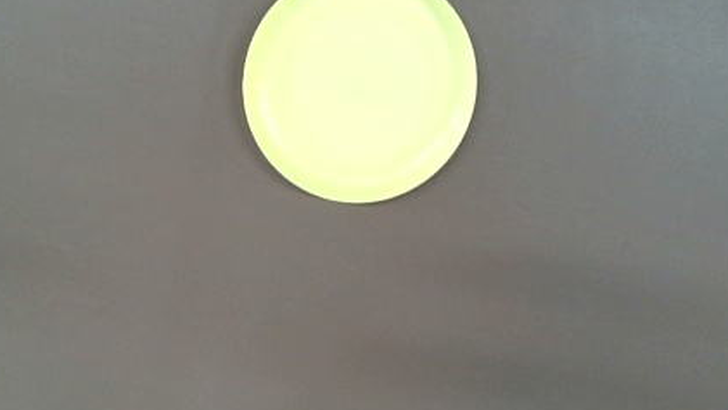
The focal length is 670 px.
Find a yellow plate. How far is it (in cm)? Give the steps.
Position in the image: (360, 70)
Edge pixels: (242, 83), (476, 83)
Size in the image = 476 - 242 = 234 px
Actual size ≈ 18.6 cm
Depth = focal length * actual size / size in the image = 670 * 18.6 / 234 = 53.3 cm
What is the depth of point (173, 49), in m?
0.545
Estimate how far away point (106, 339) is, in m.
0.628
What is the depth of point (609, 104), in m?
0.538
